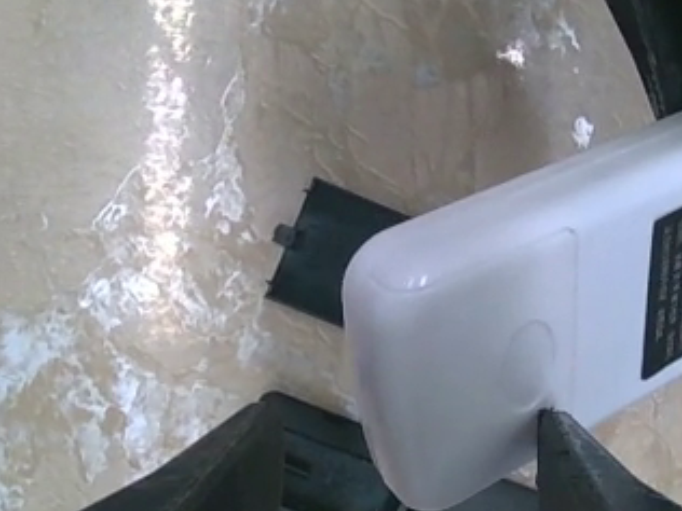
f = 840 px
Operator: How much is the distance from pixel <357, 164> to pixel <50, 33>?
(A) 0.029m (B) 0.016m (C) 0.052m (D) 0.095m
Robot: (D)
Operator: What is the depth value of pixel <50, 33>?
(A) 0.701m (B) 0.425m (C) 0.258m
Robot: (C)
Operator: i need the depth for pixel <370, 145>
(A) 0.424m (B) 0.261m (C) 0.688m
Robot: (B)
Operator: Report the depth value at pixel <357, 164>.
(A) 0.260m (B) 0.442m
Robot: (A)
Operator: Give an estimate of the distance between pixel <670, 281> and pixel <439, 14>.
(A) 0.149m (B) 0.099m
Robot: (A)
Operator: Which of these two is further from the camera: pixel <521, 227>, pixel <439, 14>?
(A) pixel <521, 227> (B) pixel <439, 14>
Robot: (B)
